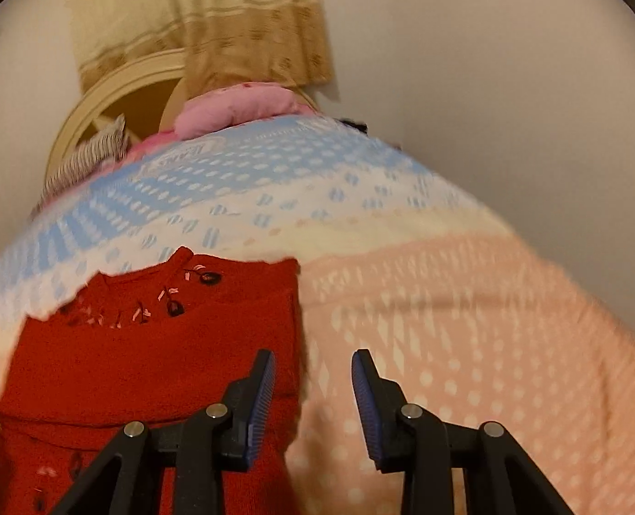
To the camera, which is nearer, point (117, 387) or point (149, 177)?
point (117, 387)

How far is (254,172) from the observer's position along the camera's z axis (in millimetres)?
528

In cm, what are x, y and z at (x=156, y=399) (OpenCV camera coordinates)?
(-11.6, 9.9, 15.9)

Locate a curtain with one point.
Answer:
[199, 20]

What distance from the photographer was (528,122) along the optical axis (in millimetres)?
775

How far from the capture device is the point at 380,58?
4.558 ft

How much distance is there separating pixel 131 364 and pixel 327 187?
1.160 ft

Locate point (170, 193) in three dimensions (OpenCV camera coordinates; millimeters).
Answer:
(-299, -138, 516)

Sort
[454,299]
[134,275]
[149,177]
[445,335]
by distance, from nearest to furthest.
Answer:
1. [445,335]
2. [454,299]
3. [134,275]
4. [149,177]

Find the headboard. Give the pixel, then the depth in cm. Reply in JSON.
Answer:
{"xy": [126, 89], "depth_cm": 105.8}

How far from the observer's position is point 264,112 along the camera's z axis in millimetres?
1024

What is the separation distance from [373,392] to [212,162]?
679 mm

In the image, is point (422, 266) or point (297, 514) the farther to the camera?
point (422, 266)

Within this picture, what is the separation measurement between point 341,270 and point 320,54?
154.5cm

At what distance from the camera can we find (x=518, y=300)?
0.222m

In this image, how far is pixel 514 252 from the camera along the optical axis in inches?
11.77

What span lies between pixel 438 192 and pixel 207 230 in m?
0.364

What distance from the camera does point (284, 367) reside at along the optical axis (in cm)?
17.5

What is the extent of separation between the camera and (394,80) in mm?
1489
